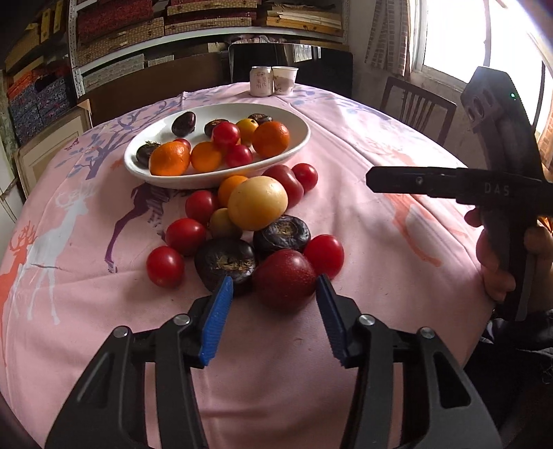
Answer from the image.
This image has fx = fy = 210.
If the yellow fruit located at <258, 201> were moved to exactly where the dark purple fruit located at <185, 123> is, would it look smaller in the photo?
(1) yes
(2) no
1
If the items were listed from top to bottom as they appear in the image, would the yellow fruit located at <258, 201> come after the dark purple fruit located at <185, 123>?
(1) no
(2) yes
2
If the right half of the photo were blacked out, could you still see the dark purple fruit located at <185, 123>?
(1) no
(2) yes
2
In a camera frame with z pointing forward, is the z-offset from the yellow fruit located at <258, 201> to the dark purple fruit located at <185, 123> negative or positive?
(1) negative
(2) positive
2
